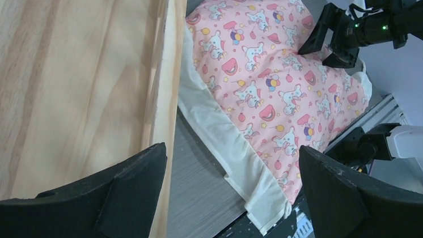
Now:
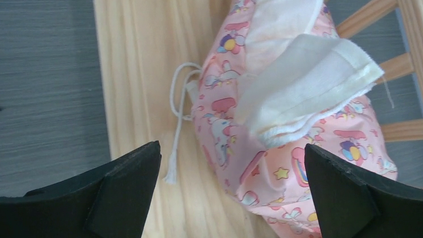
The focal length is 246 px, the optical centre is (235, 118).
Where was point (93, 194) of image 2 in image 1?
on the gripper
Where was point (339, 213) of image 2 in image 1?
on the gripper
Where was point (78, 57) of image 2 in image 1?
out of view
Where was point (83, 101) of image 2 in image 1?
out of view
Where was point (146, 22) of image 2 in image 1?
out of view
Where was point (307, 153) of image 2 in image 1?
on the gripper
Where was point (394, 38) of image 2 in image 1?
out of view
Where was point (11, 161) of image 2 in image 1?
out of view
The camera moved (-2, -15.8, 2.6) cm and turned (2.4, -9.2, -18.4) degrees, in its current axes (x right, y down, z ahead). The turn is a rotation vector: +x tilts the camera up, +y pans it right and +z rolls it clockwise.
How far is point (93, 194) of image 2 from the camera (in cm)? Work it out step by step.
In image 1: it moves with the camera, so can't triangulate
Depth by eye ≈ 7.9 cm
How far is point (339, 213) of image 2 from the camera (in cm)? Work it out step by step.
In image 1: it moves with the camera, so can't triangulate
Depth by eye ≈ 9.9 cm
